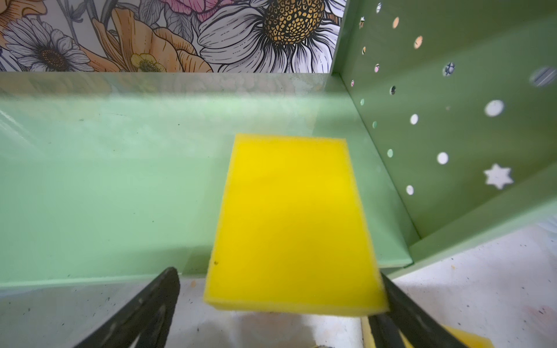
Operator: Horizontal and vertical move so the jaws point at the yellow sponge at <292, 257>, in millimetres? Digits only. Use signs: + is left and up.
Robot: -10, 19
